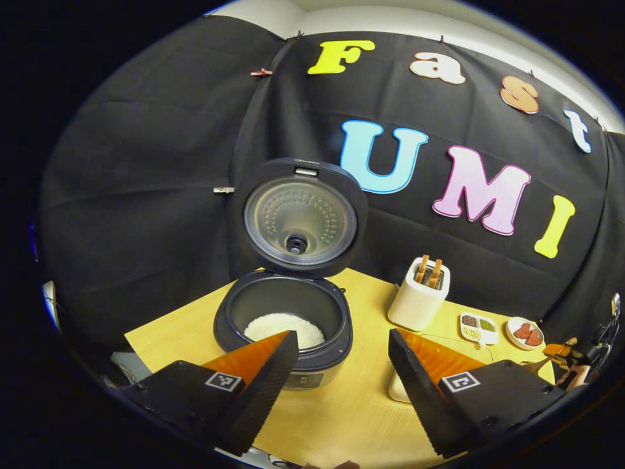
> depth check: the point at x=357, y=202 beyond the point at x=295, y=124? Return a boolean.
false
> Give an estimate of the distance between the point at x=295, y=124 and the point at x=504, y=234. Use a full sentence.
The estimated distance from the point at x=504, y=234 to the point at x=295, y=124 is 99cm.
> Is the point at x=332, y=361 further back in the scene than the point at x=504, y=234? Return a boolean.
false
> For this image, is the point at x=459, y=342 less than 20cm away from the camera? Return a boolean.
false
